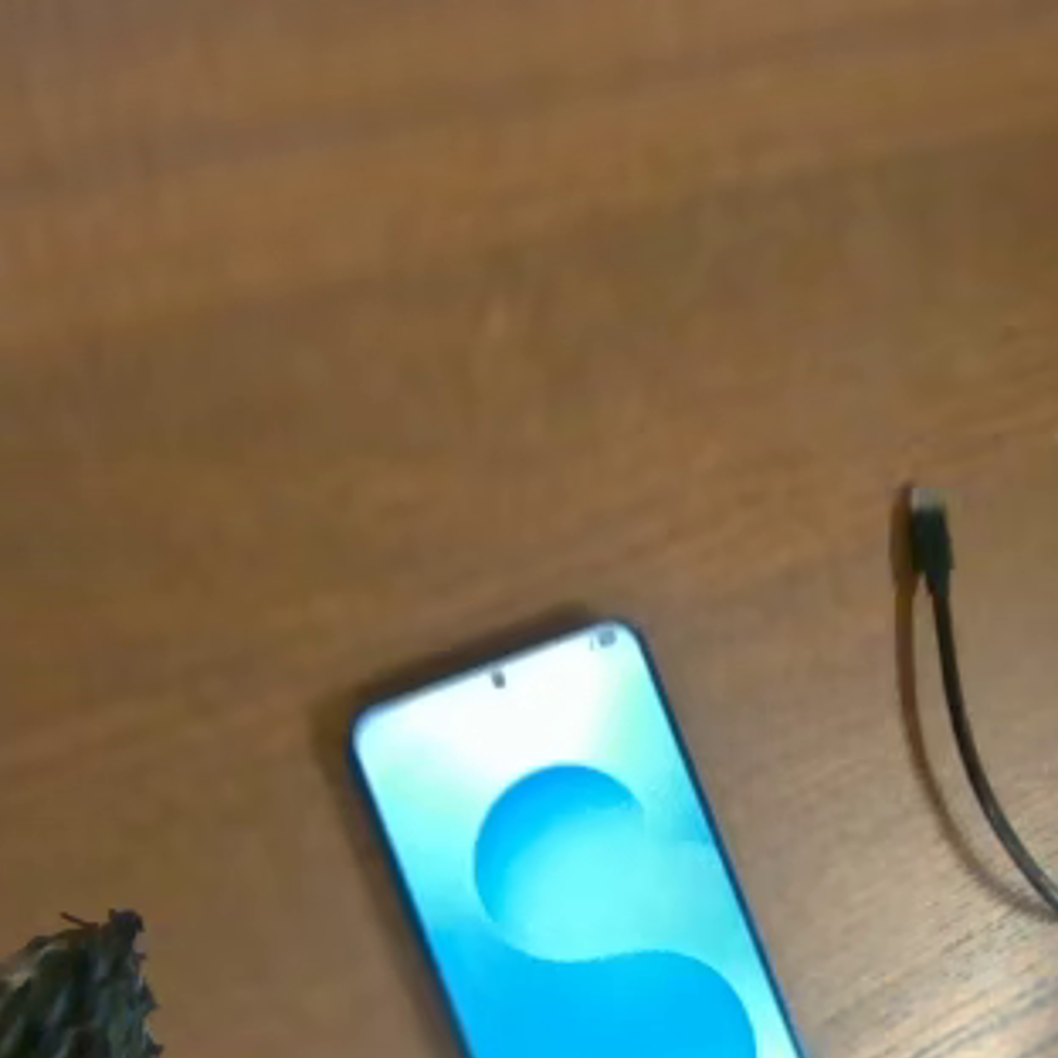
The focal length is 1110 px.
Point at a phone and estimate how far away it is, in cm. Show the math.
Position in the image: (567, 876)
Edges: (456, 1019), (744, 907)
Span in pixels = √((744 - 456)² + (1019 - 907)²) = 309 px
Physical span ≈ 7.3 cm
Distance = focal length × physical span / span in pixels = 1110 × 7.3 / 309 = 26.2 cm
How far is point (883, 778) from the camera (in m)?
0.30
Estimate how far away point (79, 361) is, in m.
0.24
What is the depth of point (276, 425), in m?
0.26
